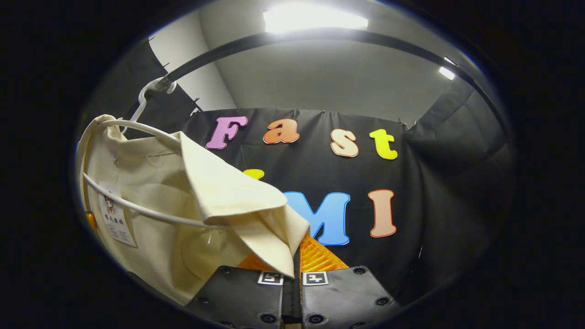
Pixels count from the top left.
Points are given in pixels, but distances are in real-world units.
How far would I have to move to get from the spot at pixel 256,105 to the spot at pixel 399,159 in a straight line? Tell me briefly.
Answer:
About 7.6 feet apart.
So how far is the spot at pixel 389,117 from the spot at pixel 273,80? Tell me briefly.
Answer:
Straight line: 6.6 feet.
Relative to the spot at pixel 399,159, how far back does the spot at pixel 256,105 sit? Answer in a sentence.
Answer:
The spot at pixel 256,105 is farther by 4.9 feet.
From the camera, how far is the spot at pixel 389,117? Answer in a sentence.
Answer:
The camera is 6.5 feet from the spot at pixel 389,117.
